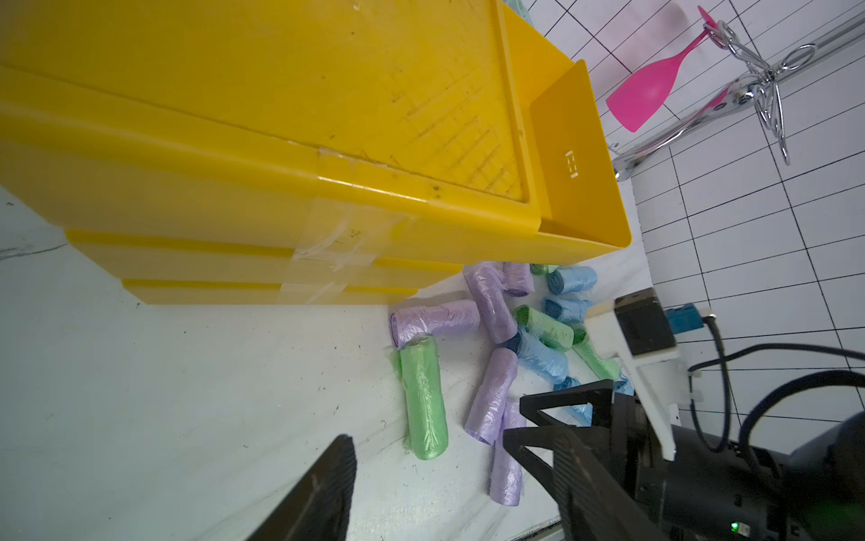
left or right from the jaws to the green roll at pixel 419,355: left
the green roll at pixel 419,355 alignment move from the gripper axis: left: 3 centimeters, down: 13 centimeters
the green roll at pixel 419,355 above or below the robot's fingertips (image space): above
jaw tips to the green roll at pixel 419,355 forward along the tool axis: 19 centimeters
